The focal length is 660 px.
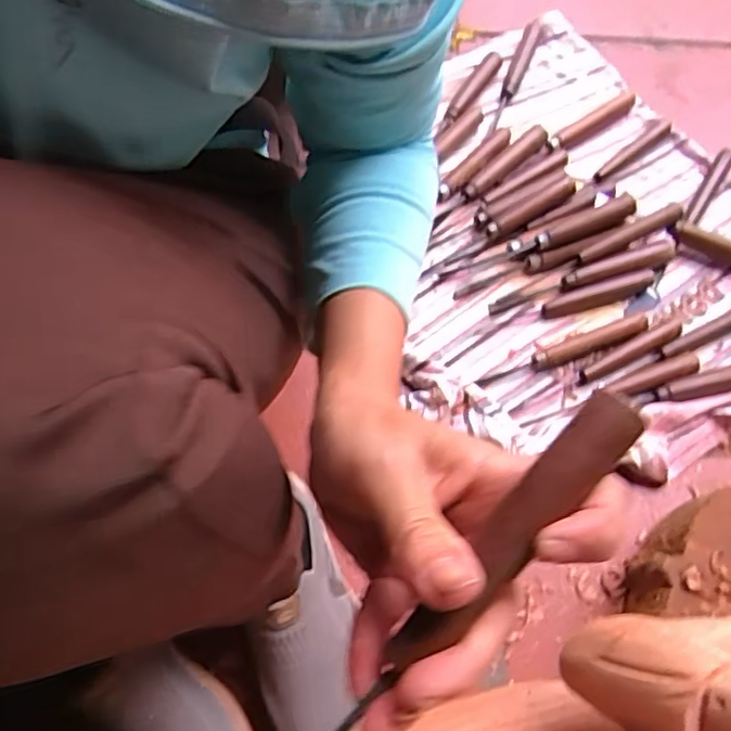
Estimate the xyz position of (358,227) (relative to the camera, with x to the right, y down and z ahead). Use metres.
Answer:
(-0.004, -0.067, 0.336)

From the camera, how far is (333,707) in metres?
0.42

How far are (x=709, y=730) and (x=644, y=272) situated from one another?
0.49 m

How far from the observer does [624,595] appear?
1.704ft

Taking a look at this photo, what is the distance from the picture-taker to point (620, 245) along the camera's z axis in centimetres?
68.1

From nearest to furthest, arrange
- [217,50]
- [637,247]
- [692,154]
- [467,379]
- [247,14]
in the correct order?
[247,14] < [217,50] < [467,379] < [637,247] < [692,154]

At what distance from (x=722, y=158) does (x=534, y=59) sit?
0.832 feet

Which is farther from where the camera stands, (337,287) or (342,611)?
(342,611)

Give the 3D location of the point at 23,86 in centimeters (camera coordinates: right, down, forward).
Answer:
(-10.6, -8.6, 21.3)

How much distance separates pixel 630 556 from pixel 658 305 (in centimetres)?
26.0

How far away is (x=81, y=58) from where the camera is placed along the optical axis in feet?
0.71

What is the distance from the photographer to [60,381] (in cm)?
13.2

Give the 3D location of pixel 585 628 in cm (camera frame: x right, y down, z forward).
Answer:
(11.6, 14.0, 34.1)

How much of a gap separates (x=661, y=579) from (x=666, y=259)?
13.62 inches

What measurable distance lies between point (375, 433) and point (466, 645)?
7.1 centimetres

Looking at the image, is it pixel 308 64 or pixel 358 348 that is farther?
pixel 308 64

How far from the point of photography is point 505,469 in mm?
204

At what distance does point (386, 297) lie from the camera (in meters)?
0.30

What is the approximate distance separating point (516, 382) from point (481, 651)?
447 mm

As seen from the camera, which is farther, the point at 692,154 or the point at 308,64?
the point at 692,154

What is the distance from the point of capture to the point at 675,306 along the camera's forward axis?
0.67 metres

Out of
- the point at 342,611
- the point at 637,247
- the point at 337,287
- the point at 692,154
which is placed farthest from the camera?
the point at 692,154

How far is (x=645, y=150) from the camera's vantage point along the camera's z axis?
0.78 m
